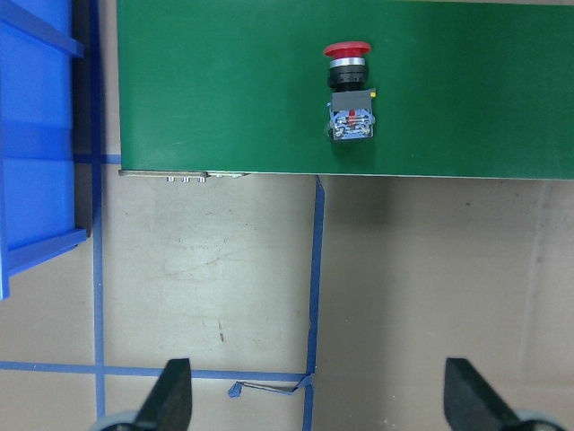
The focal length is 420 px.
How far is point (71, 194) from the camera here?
0.44 metres

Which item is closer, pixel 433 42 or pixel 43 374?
pixel 433 42

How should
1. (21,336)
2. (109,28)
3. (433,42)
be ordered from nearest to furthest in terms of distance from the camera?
1. (433,42)
2. (109,28)
3. (21,336)

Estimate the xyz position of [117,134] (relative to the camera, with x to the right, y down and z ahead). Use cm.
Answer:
(-18.2, -8.8, 43.9)

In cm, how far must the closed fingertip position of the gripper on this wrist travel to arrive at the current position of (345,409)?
36.4

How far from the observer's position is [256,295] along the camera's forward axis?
0.46 metres

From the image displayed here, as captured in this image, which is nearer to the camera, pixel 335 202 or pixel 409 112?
pixel 409 112

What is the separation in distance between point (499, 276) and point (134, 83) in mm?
420

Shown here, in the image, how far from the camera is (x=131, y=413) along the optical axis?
1.570ft

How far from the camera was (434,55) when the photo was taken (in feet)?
1.18

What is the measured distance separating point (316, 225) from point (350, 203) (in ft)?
0.14

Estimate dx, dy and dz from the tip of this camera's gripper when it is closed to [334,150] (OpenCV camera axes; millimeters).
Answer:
(27, -117, 210)

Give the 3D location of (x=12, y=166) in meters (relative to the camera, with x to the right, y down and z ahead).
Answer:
(-0.226, -0.041, 0.338)

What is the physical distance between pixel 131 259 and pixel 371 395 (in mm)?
313

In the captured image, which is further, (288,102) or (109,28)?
(109,28)

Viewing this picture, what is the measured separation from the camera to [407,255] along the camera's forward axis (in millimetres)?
456

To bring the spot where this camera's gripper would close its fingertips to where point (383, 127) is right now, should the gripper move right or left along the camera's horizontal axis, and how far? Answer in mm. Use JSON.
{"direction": "right", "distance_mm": 70}

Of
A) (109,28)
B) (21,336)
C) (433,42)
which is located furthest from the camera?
(21,336)

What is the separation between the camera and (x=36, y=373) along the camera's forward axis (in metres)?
0.47

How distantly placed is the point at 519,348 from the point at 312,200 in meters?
0.29

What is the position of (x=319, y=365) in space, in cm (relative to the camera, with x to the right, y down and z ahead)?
(3.5, 16.9, 47.4)

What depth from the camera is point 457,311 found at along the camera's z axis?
46.5cm

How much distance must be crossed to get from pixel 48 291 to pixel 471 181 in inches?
18.82

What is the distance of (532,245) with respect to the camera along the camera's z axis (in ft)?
1.49

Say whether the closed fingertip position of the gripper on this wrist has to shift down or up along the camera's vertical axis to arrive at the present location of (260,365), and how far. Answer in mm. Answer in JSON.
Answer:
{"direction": "down", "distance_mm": 112}

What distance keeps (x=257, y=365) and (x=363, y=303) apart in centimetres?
14.0

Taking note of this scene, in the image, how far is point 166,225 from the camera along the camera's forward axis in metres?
0.45
